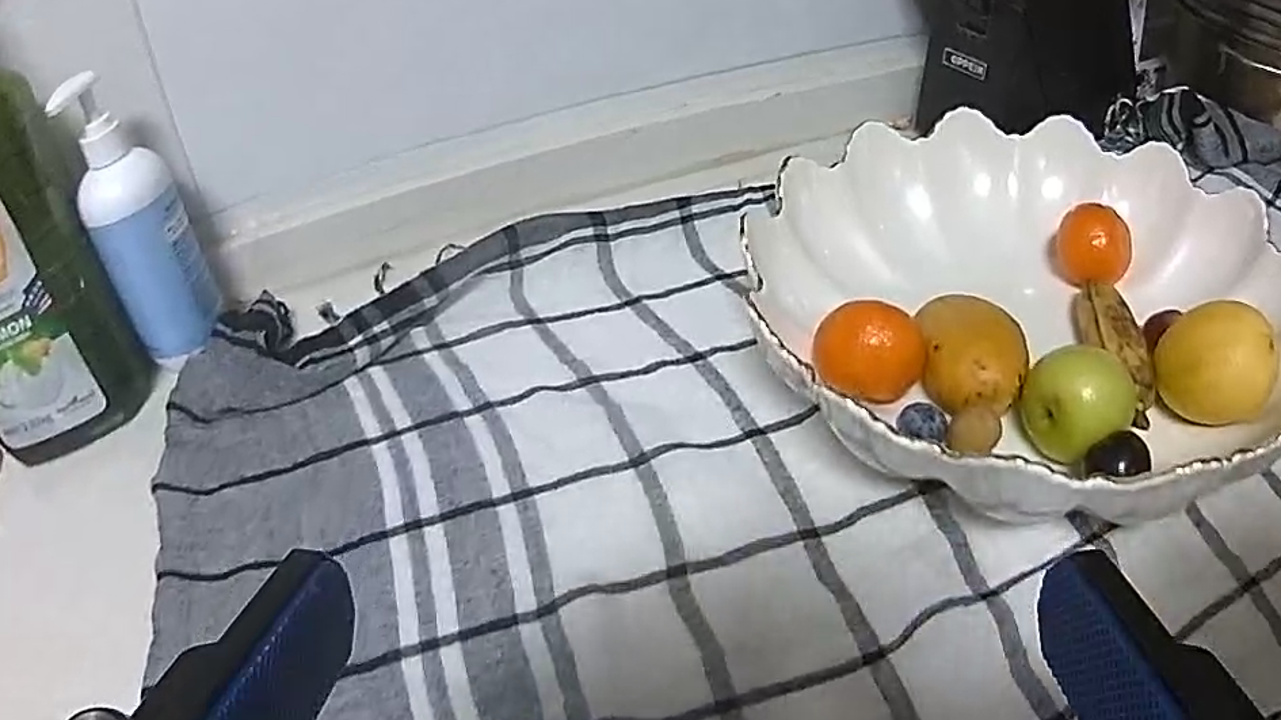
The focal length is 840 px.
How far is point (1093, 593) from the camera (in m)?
0.095
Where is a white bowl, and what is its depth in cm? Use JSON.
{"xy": [904, 221], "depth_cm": 45.3}
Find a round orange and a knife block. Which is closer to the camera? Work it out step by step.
Round orange: at (866, 349), depth ≈ 34.0 cm
Knife block: at (1055, 44), depth ≈ 50.0 cm
Depths: 34.0 < 50.0
Closer to the camera: round orange
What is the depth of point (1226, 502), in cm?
30.6
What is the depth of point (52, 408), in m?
0.367
